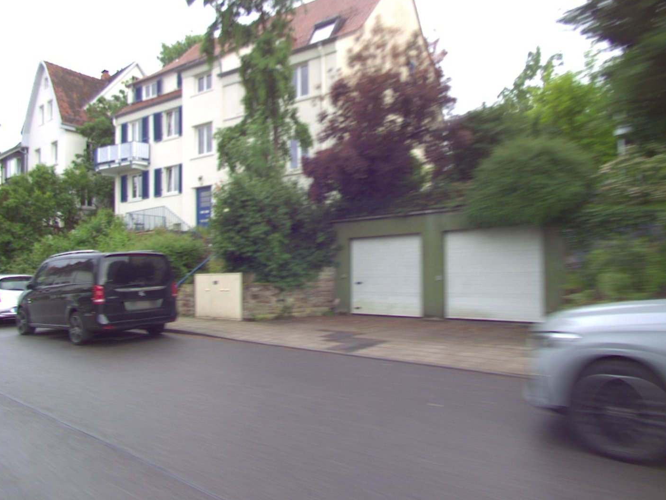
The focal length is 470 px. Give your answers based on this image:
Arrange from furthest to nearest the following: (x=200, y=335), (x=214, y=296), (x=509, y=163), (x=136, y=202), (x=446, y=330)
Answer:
(x=136, y=202) > (x=214, y=296) > (x=509, y=163) > (x=200, y=335) > (x=446, y=330)

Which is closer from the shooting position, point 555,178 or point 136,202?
point 555,178

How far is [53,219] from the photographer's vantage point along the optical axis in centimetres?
3072

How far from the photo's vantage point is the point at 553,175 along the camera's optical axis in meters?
10.4

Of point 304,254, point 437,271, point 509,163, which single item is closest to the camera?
point 509,163

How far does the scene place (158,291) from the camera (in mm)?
10103

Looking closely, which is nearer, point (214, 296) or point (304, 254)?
point (214, 296)

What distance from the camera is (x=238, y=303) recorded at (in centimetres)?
1263

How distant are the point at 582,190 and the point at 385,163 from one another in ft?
15.1

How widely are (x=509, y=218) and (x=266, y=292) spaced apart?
6.37 metres

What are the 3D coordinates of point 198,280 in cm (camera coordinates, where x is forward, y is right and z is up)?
(1375, -391, -86)

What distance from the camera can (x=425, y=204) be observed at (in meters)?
12.6

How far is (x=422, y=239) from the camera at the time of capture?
1255 centimetres

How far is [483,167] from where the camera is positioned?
12792 mm

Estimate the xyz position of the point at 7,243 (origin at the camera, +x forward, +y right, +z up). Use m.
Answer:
(25.46, -17.54, 0.33)

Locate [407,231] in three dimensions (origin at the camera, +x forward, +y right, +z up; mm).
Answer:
(13039, 2034, 485)

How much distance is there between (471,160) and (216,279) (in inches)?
315

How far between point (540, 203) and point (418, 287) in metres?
3.86

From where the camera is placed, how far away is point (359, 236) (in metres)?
14.1

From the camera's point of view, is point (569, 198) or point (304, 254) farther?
point (304, 254)

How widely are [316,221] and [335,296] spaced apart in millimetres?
2325

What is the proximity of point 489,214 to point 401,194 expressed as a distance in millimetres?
3008

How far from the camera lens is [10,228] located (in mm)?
25288
